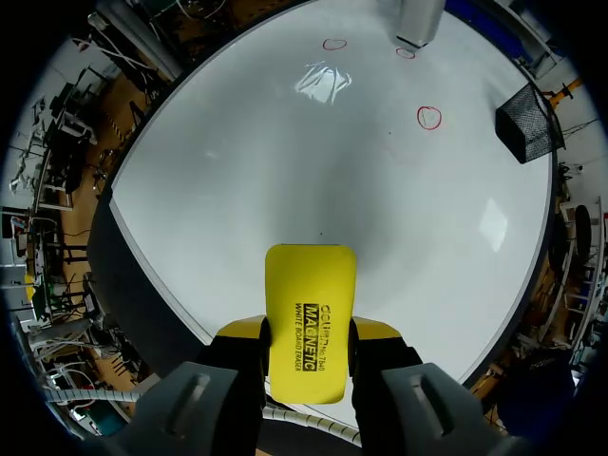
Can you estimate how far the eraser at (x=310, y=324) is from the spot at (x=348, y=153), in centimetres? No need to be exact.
Best guess: 15 cm.
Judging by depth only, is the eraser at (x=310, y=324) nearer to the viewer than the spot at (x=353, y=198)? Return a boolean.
true
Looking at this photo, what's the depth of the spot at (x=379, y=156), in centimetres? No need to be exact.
Looks like 17 cm.
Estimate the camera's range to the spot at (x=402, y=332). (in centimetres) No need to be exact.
Looks like 16 cm.
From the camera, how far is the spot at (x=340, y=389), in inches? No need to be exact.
Roughly 3 in.
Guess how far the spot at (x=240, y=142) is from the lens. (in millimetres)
Roughly 182 mm.
